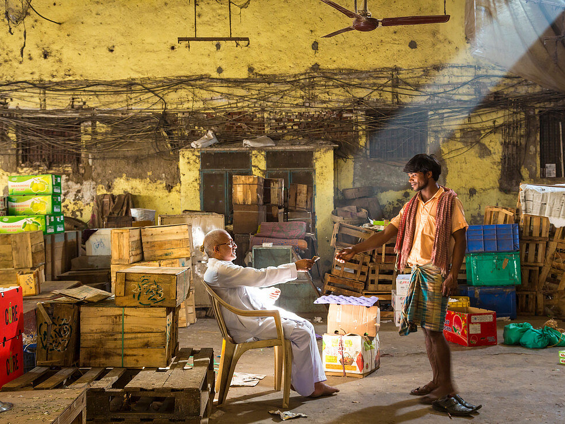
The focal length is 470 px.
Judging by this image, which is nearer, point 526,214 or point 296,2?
point 526,214

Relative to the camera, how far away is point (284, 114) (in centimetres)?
1080

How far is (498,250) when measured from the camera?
7059 mm

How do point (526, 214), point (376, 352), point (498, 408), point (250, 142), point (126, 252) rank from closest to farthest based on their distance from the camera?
point (498, 408), point (376, 352), point (126, 252), point (526, 214), point (250, 142)

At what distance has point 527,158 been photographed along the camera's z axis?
34.9 ft

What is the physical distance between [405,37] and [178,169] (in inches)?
240

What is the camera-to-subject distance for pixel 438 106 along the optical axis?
10743mm

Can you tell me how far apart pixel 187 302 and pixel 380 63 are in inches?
284

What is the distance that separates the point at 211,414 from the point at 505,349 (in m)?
3.59

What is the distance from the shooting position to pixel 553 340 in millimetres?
5404

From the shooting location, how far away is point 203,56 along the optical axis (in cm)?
1083

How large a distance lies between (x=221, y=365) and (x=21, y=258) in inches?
141

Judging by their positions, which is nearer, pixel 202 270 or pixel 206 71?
pixel 202 270

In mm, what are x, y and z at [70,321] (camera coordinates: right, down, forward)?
(-1477, 763, 3272)

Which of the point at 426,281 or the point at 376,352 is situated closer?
the point at 426,281

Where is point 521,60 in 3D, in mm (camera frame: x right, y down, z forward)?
(3615, -2293, 7004)

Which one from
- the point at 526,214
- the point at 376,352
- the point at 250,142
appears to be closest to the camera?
the point at 376,352

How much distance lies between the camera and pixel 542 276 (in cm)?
726

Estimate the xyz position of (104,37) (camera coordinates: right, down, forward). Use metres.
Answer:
(-4.10, -4.04, 10.83)

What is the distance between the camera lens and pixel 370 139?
10825 mm

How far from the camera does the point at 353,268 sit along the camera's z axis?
7677 millimetres

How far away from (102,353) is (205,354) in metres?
0.74

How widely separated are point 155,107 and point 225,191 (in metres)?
2.58
